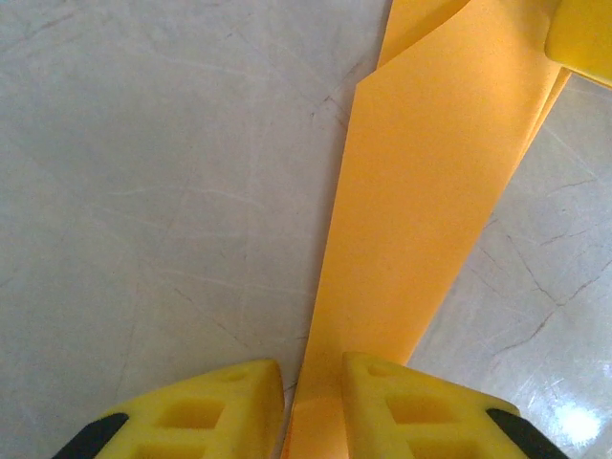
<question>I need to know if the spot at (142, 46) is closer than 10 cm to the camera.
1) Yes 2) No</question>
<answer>1</answer>
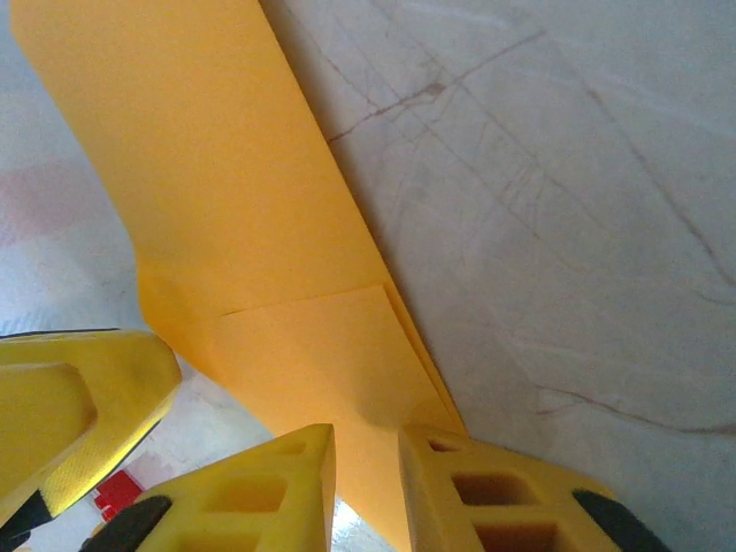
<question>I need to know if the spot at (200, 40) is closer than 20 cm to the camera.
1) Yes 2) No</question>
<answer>1</answer>
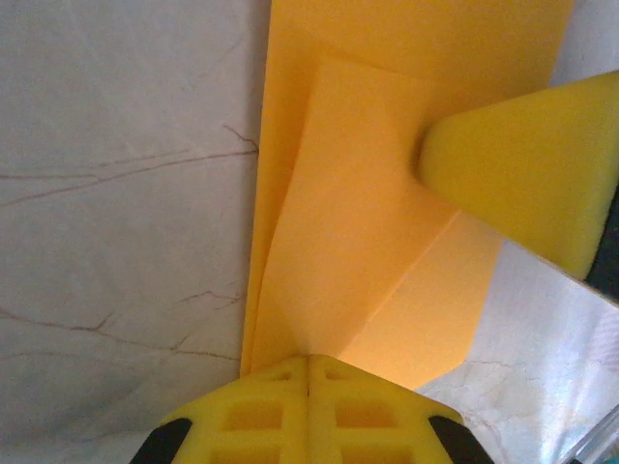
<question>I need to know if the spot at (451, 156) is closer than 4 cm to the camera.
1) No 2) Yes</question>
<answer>1</answer>
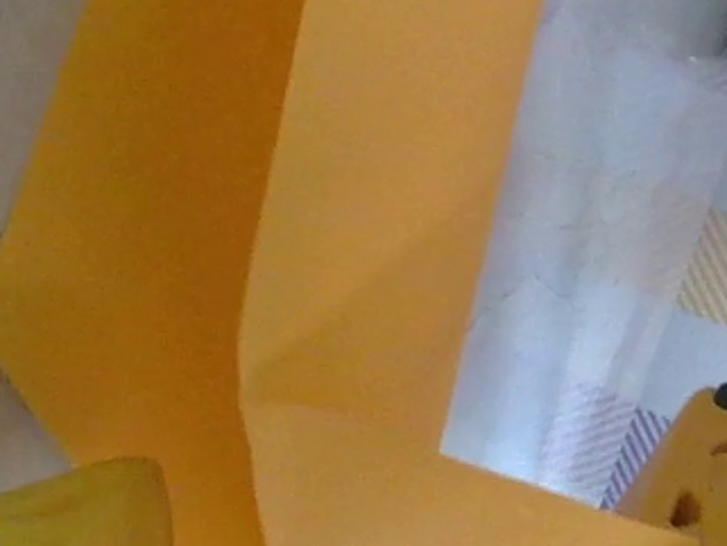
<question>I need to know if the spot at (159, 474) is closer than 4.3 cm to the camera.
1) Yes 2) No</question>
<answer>2</answer>
